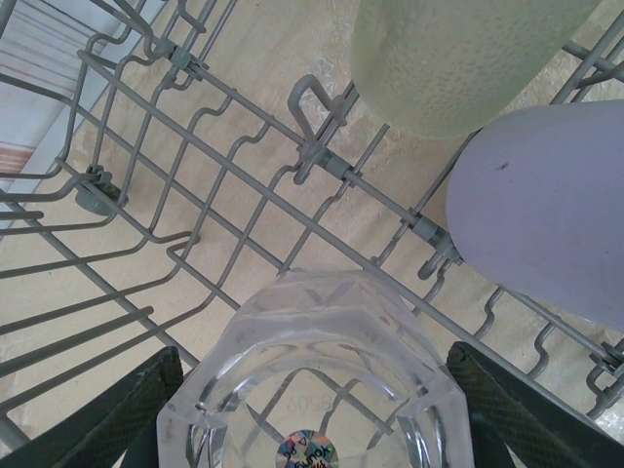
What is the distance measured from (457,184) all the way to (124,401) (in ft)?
0.49

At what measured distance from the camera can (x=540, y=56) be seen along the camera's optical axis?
124mm

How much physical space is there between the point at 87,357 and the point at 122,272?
0.272 ft

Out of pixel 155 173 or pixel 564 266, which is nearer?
pixel 564 266

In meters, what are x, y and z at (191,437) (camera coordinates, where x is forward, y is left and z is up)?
(0.077, 0.024, -0.042)

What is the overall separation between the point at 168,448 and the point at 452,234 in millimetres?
147

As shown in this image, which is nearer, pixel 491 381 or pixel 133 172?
pixel 491 381

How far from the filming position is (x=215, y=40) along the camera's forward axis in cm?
26.1

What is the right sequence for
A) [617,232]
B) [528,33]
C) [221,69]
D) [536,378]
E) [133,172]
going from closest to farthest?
[617,232], [528,33], [536,378], [221,69], [133,172]

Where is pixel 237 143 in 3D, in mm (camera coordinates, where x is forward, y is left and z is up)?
(256, 48, 59)

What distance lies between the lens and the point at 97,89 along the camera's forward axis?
0.30m

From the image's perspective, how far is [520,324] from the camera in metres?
0.22

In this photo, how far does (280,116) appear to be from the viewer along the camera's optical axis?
0.25m

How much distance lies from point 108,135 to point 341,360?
0.28 m

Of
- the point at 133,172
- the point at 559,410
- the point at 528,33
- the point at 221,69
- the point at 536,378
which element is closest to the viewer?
the point at 559,410

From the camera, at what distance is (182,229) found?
280 mm

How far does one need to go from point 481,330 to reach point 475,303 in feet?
0.05

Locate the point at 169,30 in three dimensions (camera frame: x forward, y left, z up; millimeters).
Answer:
(267, 98, 142)

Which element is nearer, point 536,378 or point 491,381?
point 491,381

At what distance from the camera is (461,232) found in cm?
16.7

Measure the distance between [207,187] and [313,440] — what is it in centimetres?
21.5

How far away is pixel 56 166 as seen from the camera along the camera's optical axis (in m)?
0.32

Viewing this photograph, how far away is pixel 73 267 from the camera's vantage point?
1.023ft
